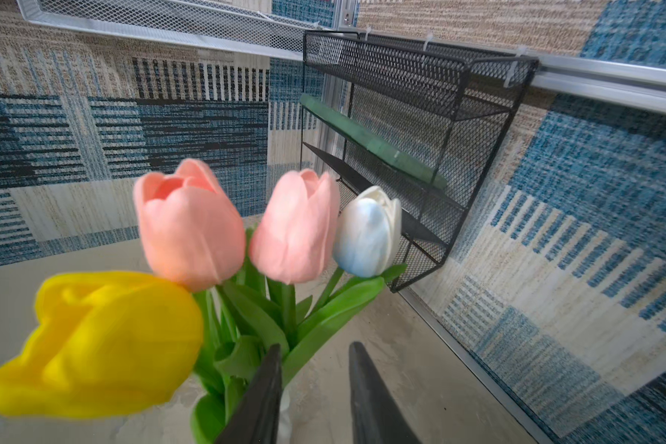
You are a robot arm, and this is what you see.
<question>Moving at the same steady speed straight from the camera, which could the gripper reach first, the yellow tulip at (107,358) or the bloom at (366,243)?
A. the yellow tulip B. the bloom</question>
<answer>A.</answer>
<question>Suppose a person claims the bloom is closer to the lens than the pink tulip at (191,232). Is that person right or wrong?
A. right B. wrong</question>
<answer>B.</answer>
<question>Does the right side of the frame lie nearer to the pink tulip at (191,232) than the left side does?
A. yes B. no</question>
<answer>B.</answer>
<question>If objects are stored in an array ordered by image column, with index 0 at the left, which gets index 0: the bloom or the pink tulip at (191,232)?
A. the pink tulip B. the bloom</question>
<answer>A.</answer>
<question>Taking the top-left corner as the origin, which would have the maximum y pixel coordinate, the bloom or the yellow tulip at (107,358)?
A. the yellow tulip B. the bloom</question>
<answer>A.</answer>
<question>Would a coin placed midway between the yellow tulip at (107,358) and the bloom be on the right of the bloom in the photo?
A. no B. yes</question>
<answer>A.</answer>
